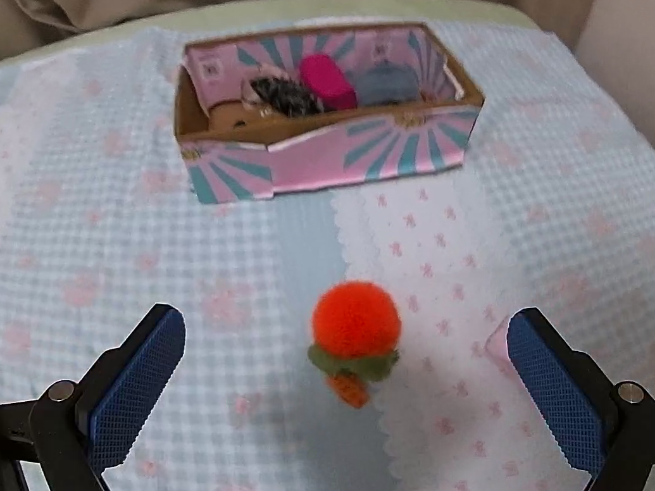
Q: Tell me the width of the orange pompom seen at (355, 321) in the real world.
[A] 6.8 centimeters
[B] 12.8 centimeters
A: [A] 6.8 centimeters
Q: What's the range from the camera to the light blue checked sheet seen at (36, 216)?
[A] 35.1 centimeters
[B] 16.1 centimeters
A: [A] 35.1 centimeters
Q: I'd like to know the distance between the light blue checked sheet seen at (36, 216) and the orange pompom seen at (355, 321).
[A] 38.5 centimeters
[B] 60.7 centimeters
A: [A] 38.5 centimeters
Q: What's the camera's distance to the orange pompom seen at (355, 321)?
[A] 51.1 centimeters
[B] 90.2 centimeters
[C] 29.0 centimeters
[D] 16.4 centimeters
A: [C] 29.0 centimeters
